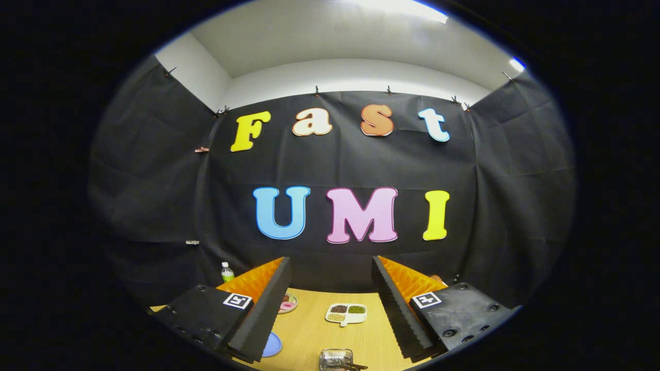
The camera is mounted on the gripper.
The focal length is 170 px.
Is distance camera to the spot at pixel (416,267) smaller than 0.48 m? nope
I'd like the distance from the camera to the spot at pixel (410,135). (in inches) 33.0
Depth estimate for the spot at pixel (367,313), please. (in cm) 49.8
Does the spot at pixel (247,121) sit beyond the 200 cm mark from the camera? nope
